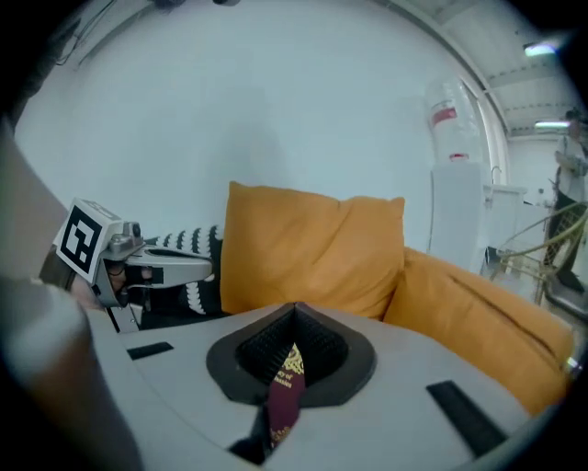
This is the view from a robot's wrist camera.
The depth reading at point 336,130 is 0.457 meters.
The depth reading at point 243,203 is 0.350 meters.
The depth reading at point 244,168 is 0.446 meters.
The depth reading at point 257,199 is 0.352 meters.
